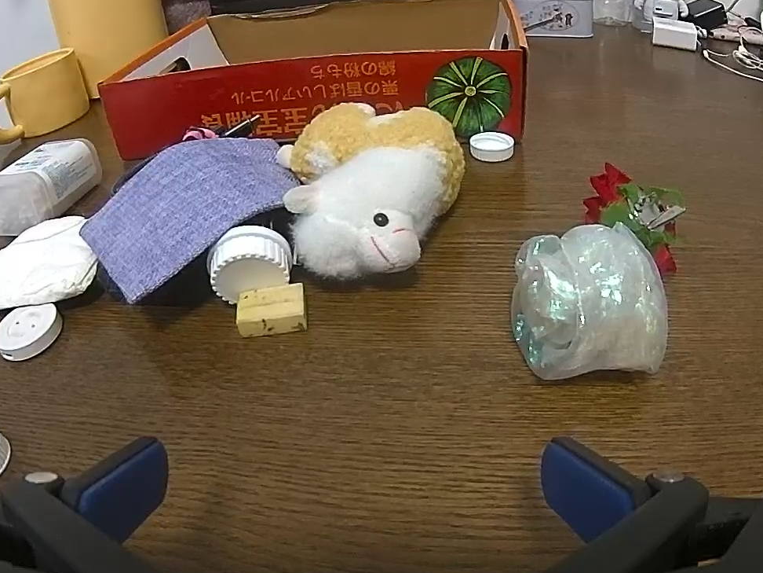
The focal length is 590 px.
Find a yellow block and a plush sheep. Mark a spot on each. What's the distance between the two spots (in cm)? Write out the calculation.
Yellow block: at (272, 310), depth ≈ 26.1 cm
Plush sheep: at (381, 178), depth ≈ 26.9 cm
Offset across the image ≈ 7.8 cm
Depth offset = 26.9 - 26.1 = 0.8 cm
Distance = √(offset across the image² + depth offset²) = √(7.8² + 0.8²) = 7.8 cm
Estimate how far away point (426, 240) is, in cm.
31.1
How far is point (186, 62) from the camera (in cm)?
53.8
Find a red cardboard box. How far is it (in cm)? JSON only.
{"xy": [451, 54], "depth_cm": 35.7}
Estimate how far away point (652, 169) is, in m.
0.353
